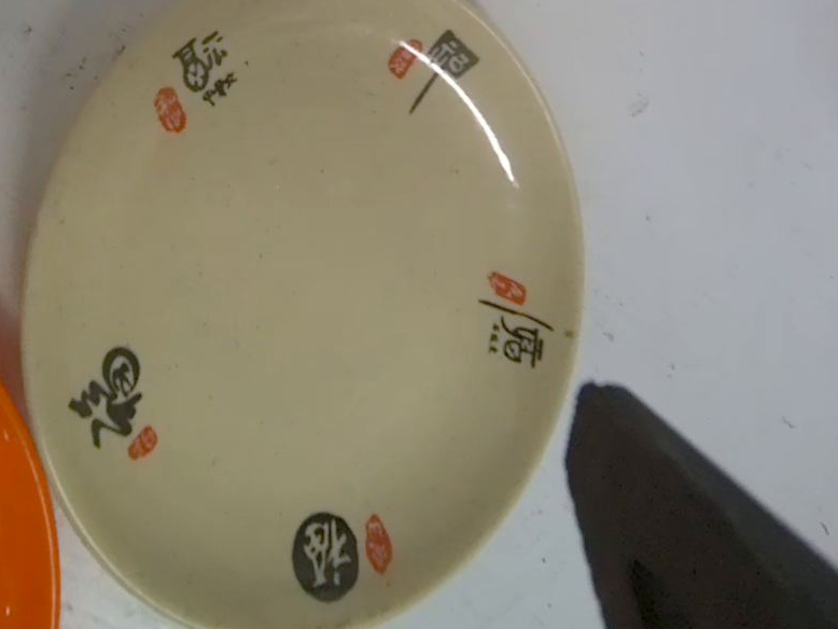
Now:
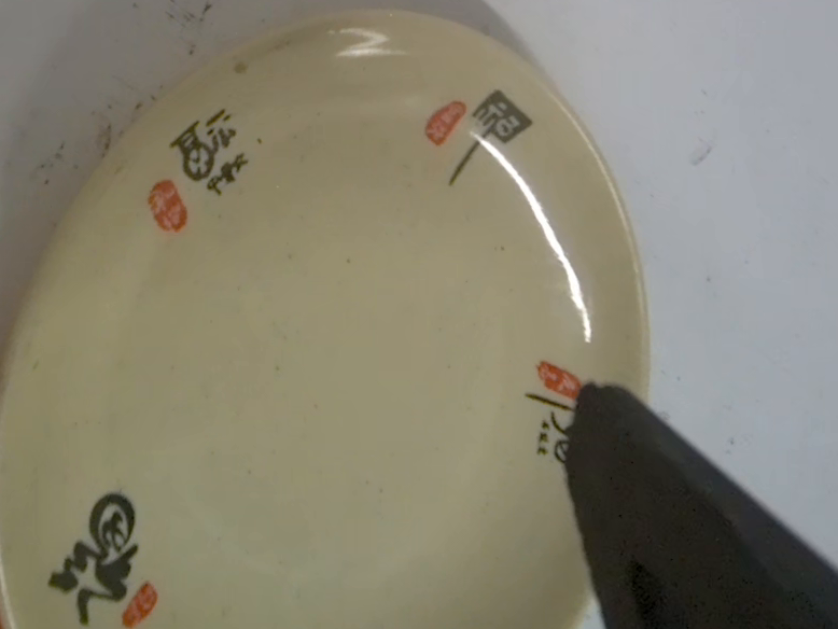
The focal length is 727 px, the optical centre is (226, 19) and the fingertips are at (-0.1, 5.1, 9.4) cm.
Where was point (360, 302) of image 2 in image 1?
[333, 206]
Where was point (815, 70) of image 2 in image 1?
[745, 41]
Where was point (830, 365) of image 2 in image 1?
[767, 308]
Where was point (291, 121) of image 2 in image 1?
[273, 45]
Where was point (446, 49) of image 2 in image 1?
out of view
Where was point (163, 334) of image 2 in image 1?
[164, 219]
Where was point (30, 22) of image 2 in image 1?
out of view
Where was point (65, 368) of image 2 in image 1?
[84, 234]
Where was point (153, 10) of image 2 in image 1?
out of view
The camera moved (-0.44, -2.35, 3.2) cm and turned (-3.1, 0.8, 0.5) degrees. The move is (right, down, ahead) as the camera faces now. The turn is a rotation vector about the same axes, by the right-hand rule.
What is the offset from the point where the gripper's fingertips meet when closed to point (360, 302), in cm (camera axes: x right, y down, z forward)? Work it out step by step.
Match in image 1: (333, 206)
Lens distortion: small
Without the rotation = (333, 206) rotated by (3.1, -0.8, -0.5) degrees = (323, 163)
Shift in y = 163 - 302 = -139 px
Pixels from centre = 163 - 19 = 144 px
Depth = (focal length × move down - pixels from centre × move ahead) / shift = (727 × (-2.35) - 144 × 3.2) / (-139) = (-1708.45 - 460.8) / (-139) = -2169.25 / (-139) = 15.6 cm
Right of the camera ≈ 2.9 cm
Down from the camera ≈ 5.7 cm
Offset = (right, down, depth) - fingertips = (2.9, 5.7, 15.6) - (-0.1, 5.1, 9.4) = (3.0, 0.6, 6.2) cm
Would closing now pinch that exact spot? no
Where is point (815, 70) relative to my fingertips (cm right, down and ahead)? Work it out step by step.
Match in image 1: (745, 41)
Lens distortion: small
Without the rotation = (745, 41) rotated by (3.1, -0.8, -0.5) degrees = (730, -3)
Shift in x = 730 - 815 = -85 px
Pixels from centre = 730 - 226 = 504 px
Depth = (focal length × move right - pixels from centre × move ahead) / shift = (727 × (-0.44) - 504 × 3.2) / (-85) = (-319.88 - 1612.8) / (-85) = -1932.68 / (-85) = 22.7 cm
Right of the camera = (x - centre x) × depth / focal length = (815 - 226) × 22.7 / 727 = 18.4 cm
Down from the camera = (y - centre y) × depth / focal length = (70 - 19) × 22.7 / 727 = 1.6 cm
Offset = (right, down, depth) - fingertips = (18.4, 1.6, 22.7) - (-0.1, 5.1, 9.4) = (18.5, -3.5, 13.3) cm
Would closing now pinch that exact spot? no
